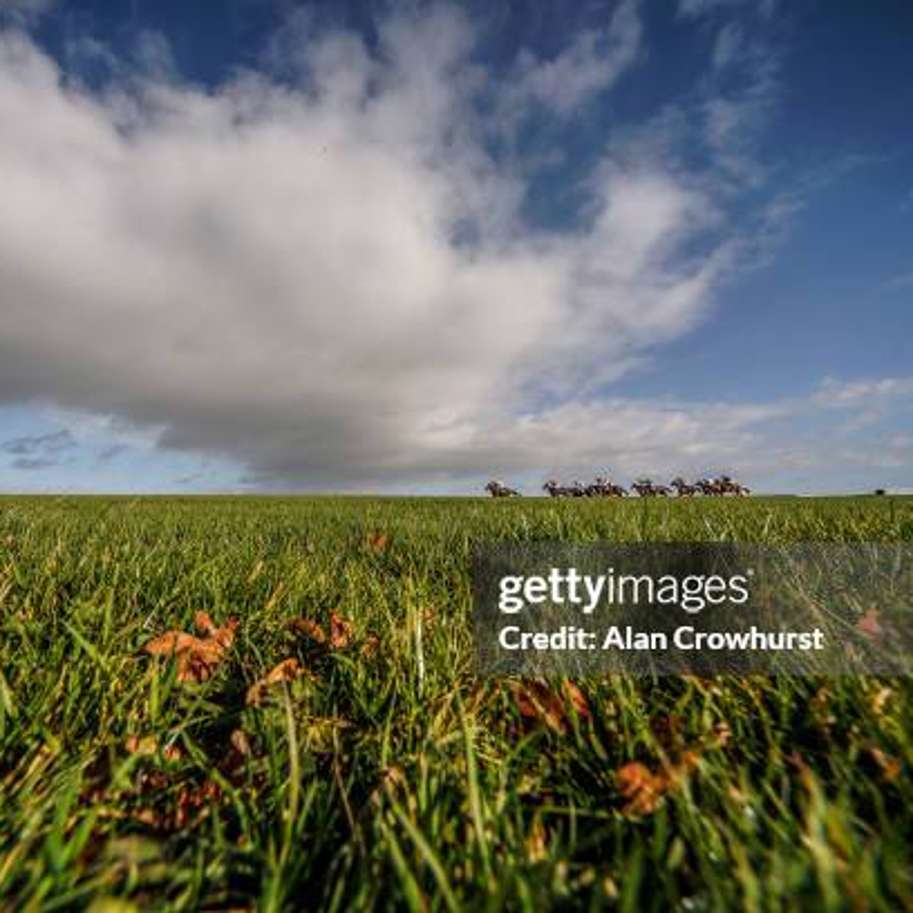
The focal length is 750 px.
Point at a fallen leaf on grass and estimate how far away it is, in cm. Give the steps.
Position in the image: (663, 777)
Opposite edges: (625, 799), (728, 732)
Apparent size = sqrt((728 - 625)^2 + (799 - 732)^2) = 123 px
Actual size: about 8.2 cm
Depth = focal length * actual size / apparent size = 750 * 8.2 / 123 = 50.0 cm
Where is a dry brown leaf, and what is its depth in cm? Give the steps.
Position in the image: (195, 647)
Opposite edges: (146, 652), (233, 636)
Apparent size = sqrt((233 - 146)^2 + (652 - 636)^2) = 88 px
Actual size: about 8.3 cm
Depth = focal length * actual size / apparent size = 750 * 8.3 / 88 = 70.7 cm
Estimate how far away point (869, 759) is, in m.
0.502
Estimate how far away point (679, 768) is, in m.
0.492
